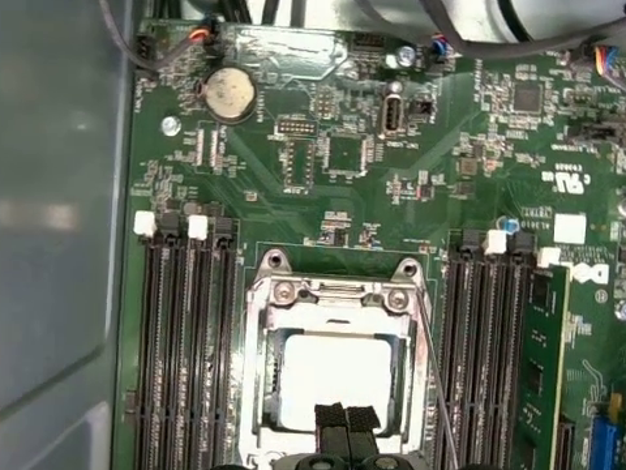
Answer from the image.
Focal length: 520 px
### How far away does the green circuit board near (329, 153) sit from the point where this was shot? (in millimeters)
213 millimeters

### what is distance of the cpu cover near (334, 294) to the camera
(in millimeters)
209 millimeters

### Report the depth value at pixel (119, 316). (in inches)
8.4 inches

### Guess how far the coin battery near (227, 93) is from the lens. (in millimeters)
205 millimeters

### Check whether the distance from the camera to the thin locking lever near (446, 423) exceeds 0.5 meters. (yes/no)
No

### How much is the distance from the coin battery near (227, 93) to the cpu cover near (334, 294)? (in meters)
0.091 meters

